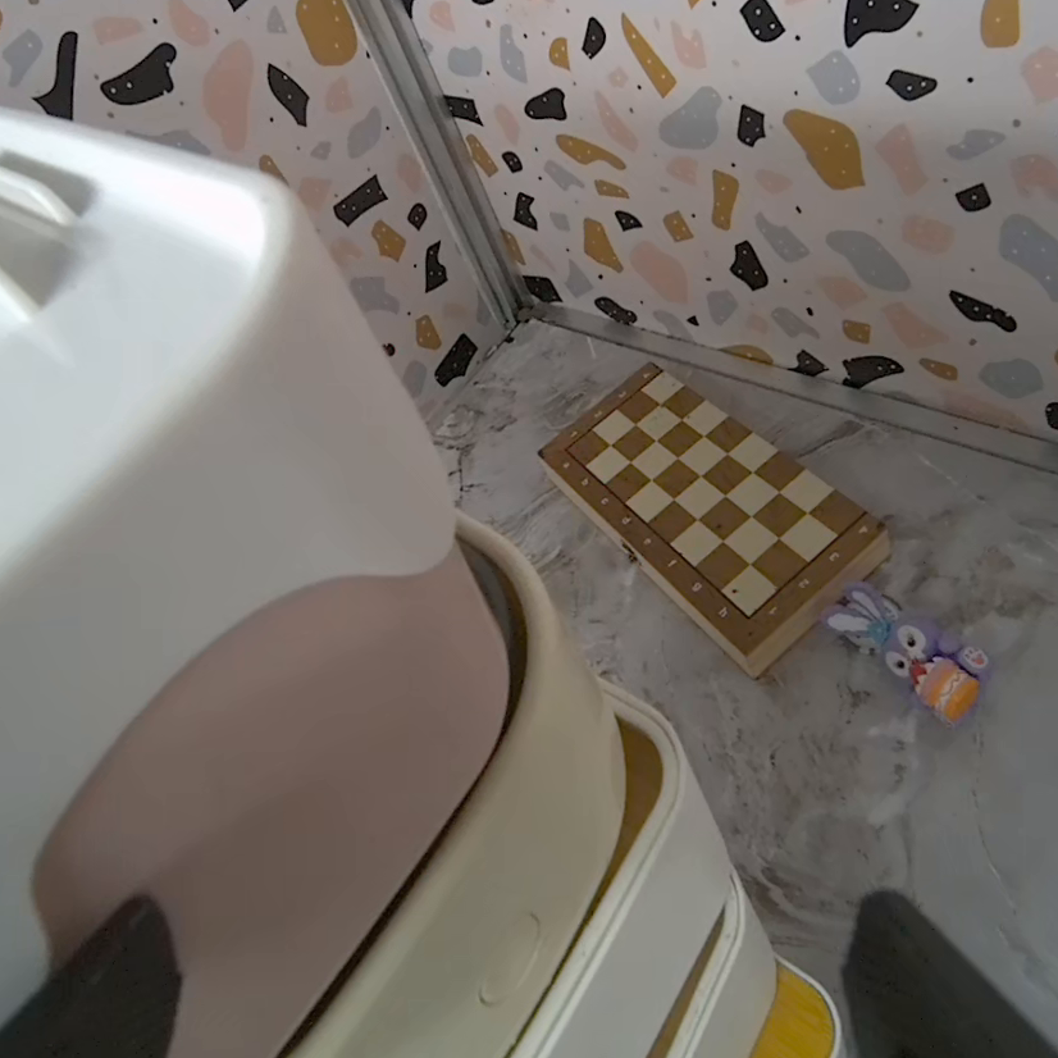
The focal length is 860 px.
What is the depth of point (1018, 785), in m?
0.447
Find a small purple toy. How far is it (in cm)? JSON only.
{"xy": [929, 655], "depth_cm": 47.8}
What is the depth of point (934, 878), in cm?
43.5
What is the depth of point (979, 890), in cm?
42.5
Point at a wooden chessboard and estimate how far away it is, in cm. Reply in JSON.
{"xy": [740, 532], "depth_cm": 57.0}
